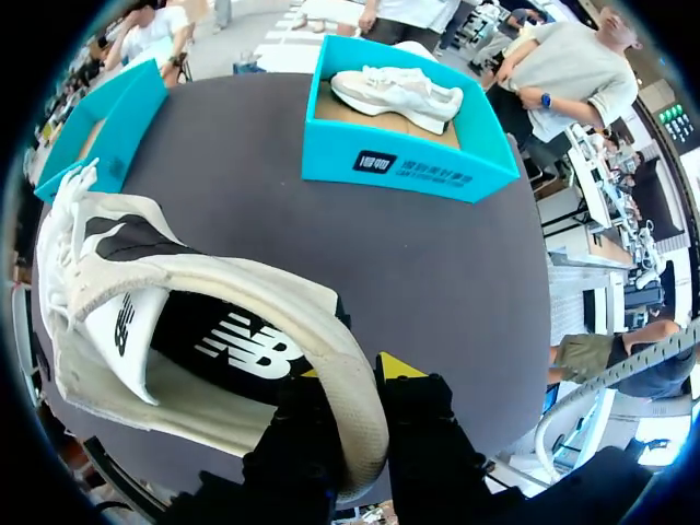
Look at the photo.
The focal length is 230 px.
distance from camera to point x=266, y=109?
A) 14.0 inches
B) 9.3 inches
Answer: A)
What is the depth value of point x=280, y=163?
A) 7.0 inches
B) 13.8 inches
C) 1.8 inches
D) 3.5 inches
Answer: B)
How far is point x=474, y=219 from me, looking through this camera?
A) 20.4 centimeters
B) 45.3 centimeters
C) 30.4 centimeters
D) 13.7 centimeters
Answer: B)
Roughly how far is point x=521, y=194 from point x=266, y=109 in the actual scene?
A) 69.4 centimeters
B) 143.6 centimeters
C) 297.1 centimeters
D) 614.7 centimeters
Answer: A)
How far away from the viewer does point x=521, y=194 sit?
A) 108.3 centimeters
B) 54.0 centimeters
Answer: B)
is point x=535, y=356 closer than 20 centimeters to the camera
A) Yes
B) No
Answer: B)
